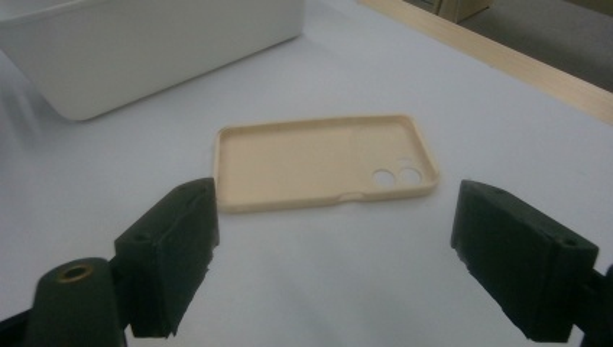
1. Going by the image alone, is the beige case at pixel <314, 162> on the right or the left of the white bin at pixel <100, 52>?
right
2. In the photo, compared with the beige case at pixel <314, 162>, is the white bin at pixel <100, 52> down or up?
up
